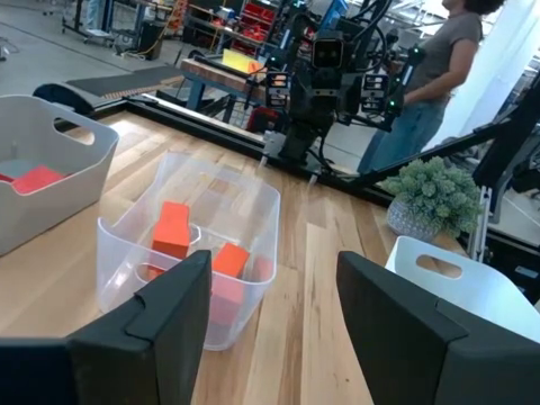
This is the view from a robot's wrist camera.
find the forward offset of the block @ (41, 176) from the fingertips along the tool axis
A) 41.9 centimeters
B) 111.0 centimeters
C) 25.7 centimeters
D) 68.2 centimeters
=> C
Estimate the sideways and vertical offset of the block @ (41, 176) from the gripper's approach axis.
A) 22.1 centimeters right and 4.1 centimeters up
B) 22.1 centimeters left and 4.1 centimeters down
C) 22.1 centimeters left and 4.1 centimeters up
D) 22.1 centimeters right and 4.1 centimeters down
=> B
